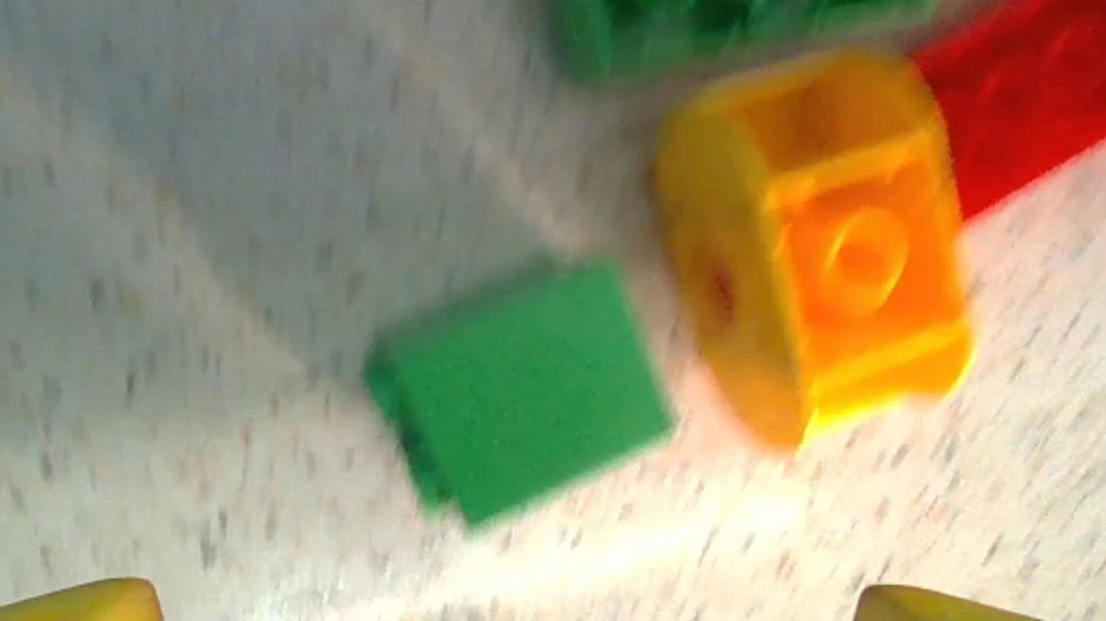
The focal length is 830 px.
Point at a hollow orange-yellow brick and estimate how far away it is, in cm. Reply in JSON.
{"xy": [803, 180], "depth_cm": 12.5}
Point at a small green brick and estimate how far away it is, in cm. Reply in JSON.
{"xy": [519, 389], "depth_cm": 12.8}
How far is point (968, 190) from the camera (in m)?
0.152
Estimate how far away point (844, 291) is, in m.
0.128
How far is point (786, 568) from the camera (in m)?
0.179
